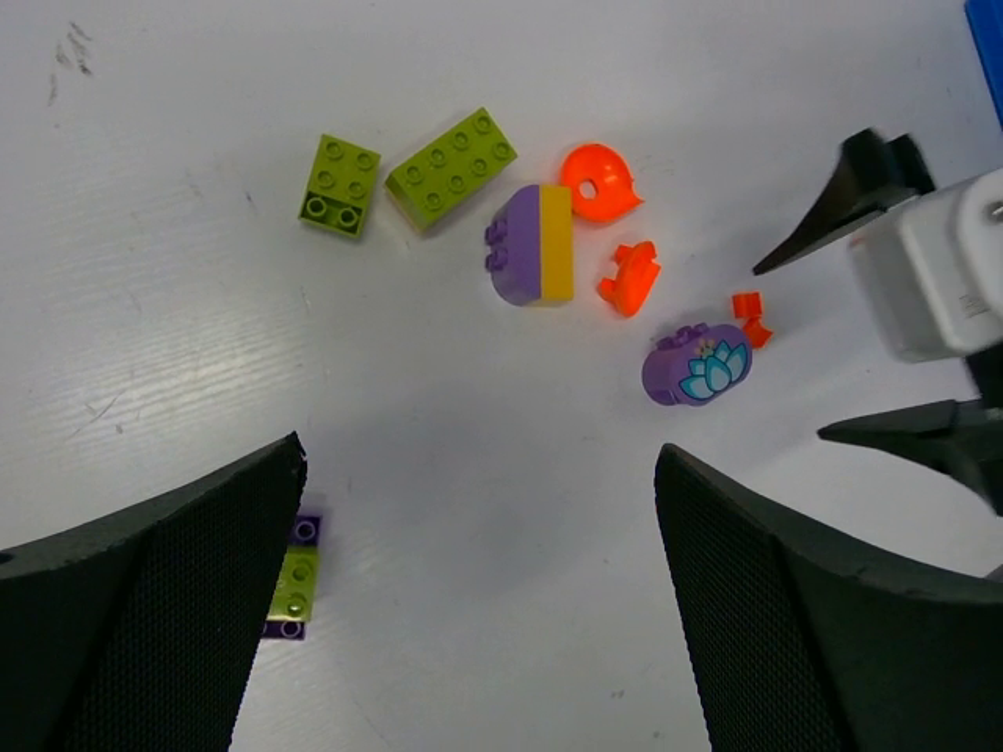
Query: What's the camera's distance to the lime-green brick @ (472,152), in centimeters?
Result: 31.9 cm.
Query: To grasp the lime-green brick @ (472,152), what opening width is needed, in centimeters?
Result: 3.1 cm.
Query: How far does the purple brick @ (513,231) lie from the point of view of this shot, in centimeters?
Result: 33.3 cm.
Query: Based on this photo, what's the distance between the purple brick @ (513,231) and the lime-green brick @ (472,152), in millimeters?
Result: 46 mm.
